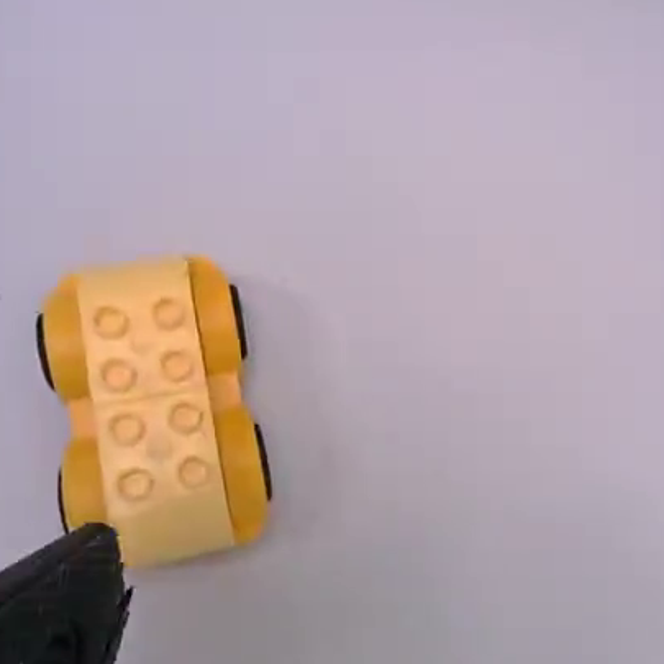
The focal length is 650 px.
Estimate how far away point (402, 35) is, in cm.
28.9
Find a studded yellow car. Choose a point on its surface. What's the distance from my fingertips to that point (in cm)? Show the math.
Where the fingertips would meet: at (431, 556), depth ≈ 9.5 cm
Studded yellow car: at (141, 341), depth ≈ 18.7 cm
Ahead = object depth − fingertip depth = 18.7 − 9.5 = 9.2 cm
Right of the fingertips ≈ -8.4 cm
Down from the fingertips ≈ -2.9 cm
Distance = √(ahead² + right² + down²) = √(9.2² + (-8.4)² + (-2.9)²) = 12.8 cm
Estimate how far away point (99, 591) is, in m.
0.088
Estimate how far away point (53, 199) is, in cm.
22.8
